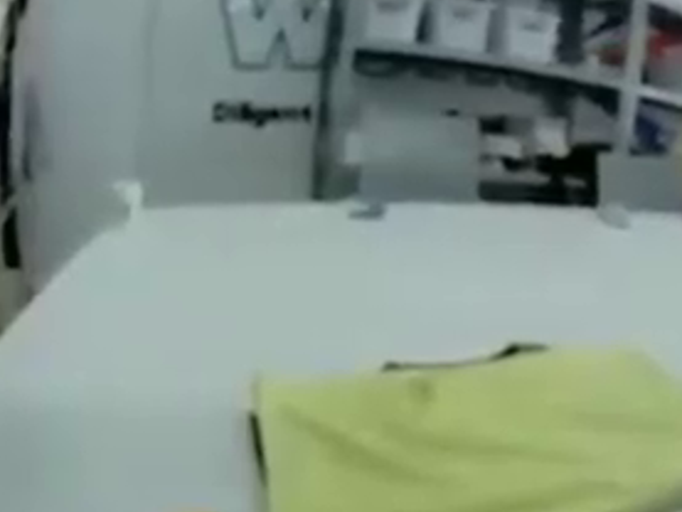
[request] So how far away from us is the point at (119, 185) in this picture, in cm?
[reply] ~95.4 cm
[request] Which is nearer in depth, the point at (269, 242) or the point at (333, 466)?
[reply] the point at (333, 466)
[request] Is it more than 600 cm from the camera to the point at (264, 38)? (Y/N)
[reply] N
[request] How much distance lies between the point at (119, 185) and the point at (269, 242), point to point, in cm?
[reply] ~34.9 cm
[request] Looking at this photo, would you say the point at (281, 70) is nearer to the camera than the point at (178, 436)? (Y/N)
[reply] N
